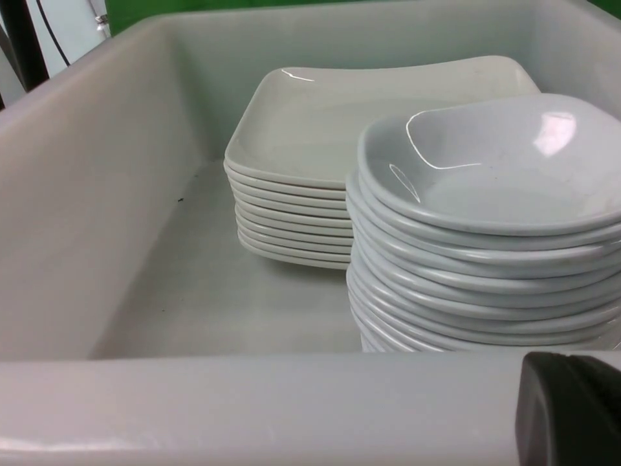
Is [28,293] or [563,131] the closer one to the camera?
[563,131]

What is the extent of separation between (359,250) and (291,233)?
14.6cm

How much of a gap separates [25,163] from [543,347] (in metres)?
0.287

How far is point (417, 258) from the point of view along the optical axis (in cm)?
20.8

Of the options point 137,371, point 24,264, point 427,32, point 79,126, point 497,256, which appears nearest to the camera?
point 137,371

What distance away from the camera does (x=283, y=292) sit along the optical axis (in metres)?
0.395

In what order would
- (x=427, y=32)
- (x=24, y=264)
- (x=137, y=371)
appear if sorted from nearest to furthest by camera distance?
(x=137, y=371) → (x=24, y=264) → (x=427, y=32)

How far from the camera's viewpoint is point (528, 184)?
271 millimetres

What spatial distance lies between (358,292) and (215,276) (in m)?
0.199

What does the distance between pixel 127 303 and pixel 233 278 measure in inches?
2.85

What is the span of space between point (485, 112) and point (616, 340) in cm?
13.2

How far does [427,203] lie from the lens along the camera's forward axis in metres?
0.269

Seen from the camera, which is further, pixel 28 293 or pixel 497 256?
pixel 28 293

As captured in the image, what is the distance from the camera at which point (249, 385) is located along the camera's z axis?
133mm

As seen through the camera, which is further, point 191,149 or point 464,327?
point 191,149

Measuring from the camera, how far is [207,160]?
23.63 inches

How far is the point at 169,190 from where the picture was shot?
0.517m

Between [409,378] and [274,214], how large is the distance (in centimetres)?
25.0

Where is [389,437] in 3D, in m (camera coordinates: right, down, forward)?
(0.016, 0.042, 0.117)

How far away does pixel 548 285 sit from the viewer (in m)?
0.198

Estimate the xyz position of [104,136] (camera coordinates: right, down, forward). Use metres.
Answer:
(-0.144, -0.067, 0.423)

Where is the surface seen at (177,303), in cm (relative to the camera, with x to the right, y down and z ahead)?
(-8.9, 4.7, 39.8)

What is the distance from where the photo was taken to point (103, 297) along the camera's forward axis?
1.298 feet
